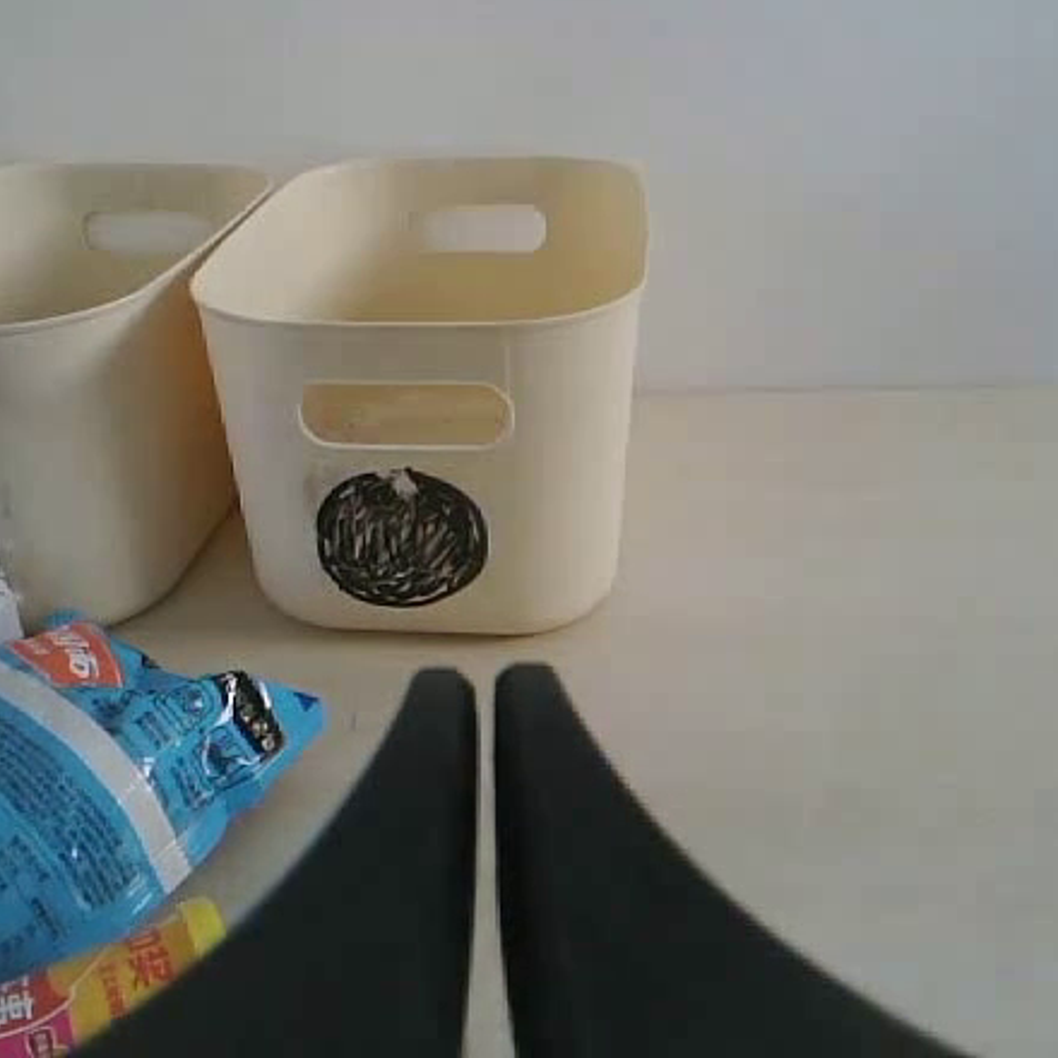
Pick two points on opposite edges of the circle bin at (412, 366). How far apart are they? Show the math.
Physical size: about 15.7 cm
Edges: (220, 396), (631, 396)
Apparent size = 631 - 220 = 411 px
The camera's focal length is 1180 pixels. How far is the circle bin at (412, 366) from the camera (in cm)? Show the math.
Depth = focal length * physical size / apparent size = 1180 * 15.7 / 411 = 45.1 cm
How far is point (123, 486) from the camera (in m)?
0.477
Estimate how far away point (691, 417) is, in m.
0.670
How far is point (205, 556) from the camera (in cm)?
55.4
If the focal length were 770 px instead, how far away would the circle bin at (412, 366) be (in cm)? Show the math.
Depth = focal length * physical size / apparent size = 770 * 15.7 / 411 = 29.4 cm
